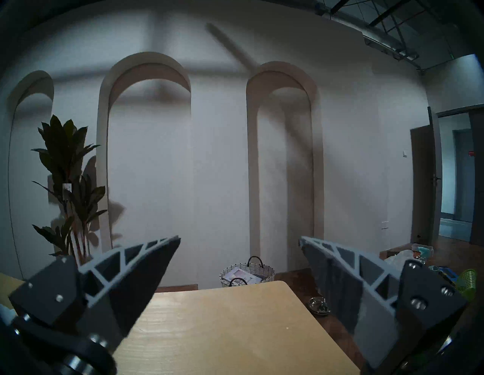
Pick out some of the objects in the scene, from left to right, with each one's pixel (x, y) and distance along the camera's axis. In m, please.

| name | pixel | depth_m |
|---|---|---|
| green potted plant | [63, 155] | 1.135 |
| white wicker basket | [267, 273] | 1.351 |
| white plastic bag | [398, 261] | 1.129 |

